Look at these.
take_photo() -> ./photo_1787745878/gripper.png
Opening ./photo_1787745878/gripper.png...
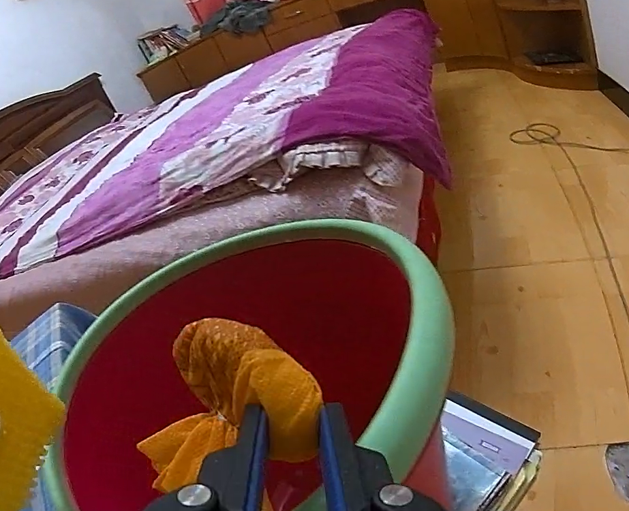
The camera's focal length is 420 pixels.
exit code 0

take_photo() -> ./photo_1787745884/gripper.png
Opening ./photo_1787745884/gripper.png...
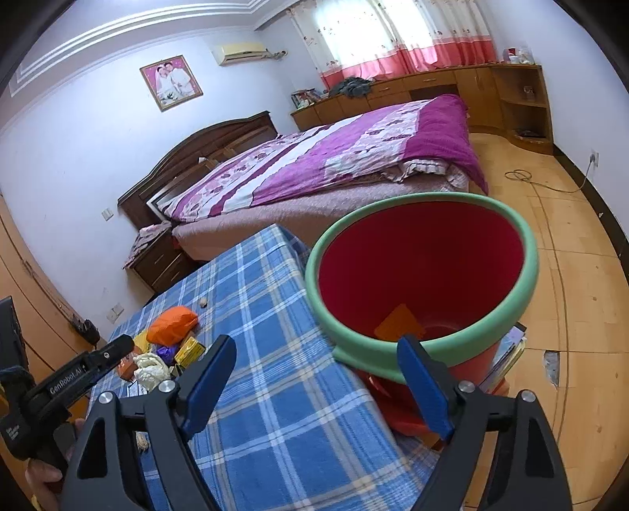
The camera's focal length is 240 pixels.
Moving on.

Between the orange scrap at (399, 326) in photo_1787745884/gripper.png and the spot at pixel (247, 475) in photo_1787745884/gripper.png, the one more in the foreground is the spot at pixel (247, 475) in photo_1787745884/gripper.png.
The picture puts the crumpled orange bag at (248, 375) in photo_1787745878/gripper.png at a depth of 4.6 inches.
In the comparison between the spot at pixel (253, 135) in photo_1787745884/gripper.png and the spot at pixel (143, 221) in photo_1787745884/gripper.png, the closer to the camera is the spot at pixel (143, 221) in photo_1787745884/gripper.png.
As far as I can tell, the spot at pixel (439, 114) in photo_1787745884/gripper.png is 32.4 inches from the camera.
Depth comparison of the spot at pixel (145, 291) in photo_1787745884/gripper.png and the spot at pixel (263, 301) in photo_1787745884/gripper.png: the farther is the spot at pixel (145, 291) in photo_1787745884/gripper.png.
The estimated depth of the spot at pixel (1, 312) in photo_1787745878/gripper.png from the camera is 42.1 inches.
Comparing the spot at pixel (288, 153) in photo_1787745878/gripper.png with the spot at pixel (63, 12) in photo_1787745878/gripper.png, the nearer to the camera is the spot at pixel (288, 153) in photo_1787745878/gripper.png.
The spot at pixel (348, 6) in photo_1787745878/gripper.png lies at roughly 97.6 inches from the camera.
